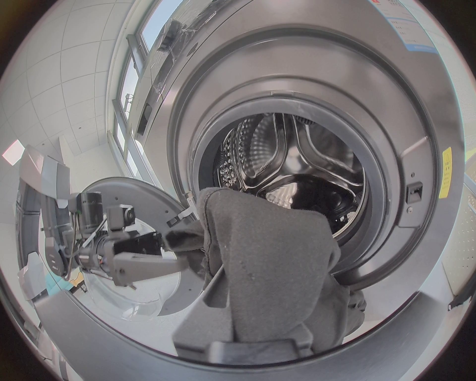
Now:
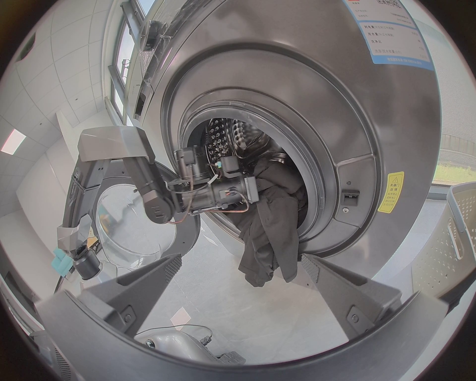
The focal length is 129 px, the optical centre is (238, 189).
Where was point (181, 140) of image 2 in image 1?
[192, 157]
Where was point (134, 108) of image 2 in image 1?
[136, 127]
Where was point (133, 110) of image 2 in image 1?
[134, 131]
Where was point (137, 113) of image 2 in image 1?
[140, 132]
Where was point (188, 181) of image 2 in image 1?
moved
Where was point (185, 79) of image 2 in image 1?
[206, 78]
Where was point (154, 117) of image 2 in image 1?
[159, 133]
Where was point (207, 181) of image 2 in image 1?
moved
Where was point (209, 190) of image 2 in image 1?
moved
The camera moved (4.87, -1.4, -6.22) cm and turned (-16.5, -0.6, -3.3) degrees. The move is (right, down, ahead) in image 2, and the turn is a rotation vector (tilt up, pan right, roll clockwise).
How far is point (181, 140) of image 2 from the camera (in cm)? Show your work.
Same point in image 1: (192, 157)
Lens distortion: too large to triangulate
Depth by eye: about 24.7 cm
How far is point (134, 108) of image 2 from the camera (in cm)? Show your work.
Same point in image 1: (136, 127)
Lens distortion: too large to triangulate
Depth by eye: about 25.8 cm
